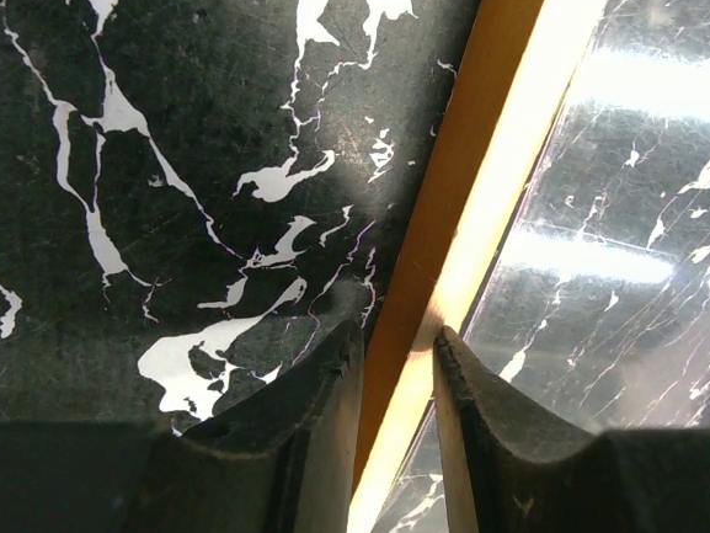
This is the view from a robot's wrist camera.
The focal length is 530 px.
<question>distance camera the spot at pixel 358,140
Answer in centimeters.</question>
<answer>Roughly 12.4 centimeters from the viewpoint.</answer>
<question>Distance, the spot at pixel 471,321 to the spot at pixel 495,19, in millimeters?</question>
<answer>Somewhere around 103 millimeters.</answer>
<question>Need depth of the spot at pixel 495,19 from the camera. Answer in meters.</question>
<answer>The depth is 0.110 meters.</answer>
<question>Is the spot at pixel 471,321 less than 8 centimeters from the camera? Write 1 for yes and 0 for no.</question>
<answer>0</answer>
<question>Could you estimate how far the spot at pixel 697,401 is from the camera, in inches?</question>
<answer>Maybe 12.8 inches.</answer>
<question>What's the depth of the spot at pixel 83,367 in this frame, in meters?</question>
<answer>I'd estimate 0.137 meters.</answer>
